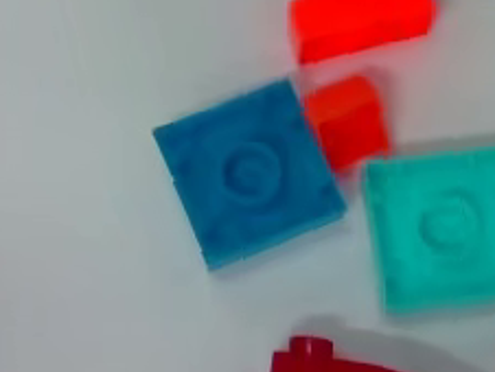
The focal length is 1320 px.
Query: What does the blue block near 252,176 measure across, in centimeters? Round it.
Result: Approx. 3 cm.
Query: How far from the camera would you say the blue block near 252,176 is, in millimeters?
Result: Approx. 285 mm.
